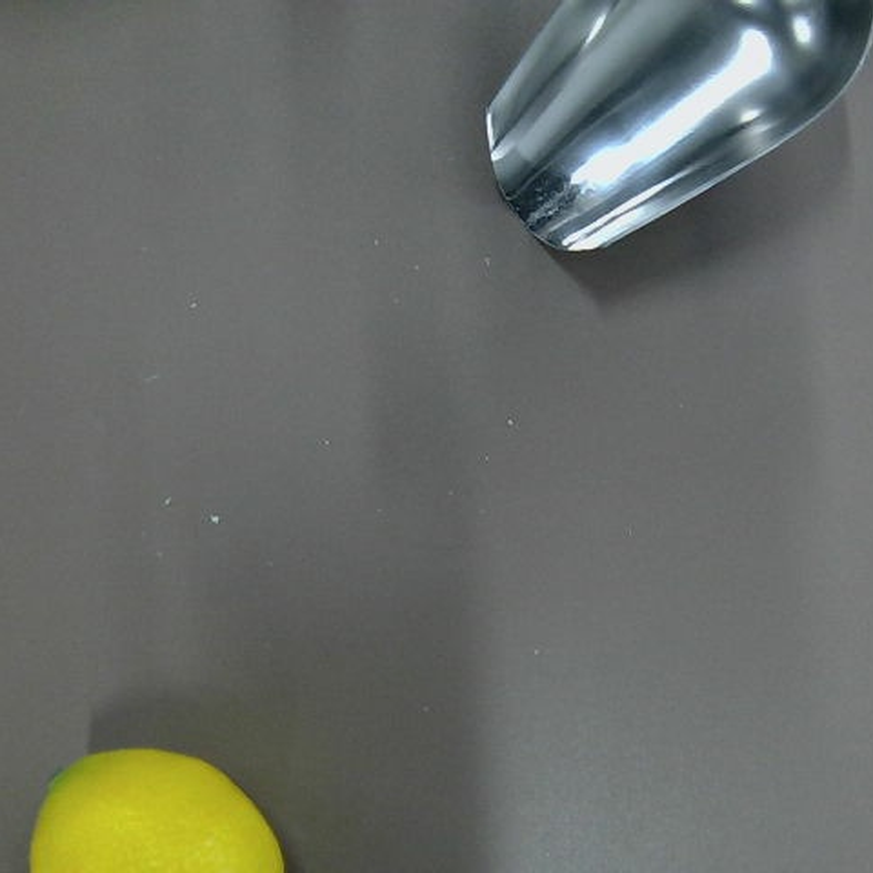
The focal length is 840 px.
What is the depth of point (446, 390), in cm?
32.0
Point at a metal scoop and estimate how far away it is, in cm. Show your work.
Location: (635, 100)
Edges: (488, 125), (806, 125)
Span in the image = 806 - 488 = 318 px
Actual span ≈ 11.3 cm
Distance from the camera = focal length × actual span / span in the image = 840 × 11.3 / 318 = 29.8 cm
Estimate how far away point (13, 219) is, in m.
0.330
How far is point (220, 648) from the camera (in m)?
0.317
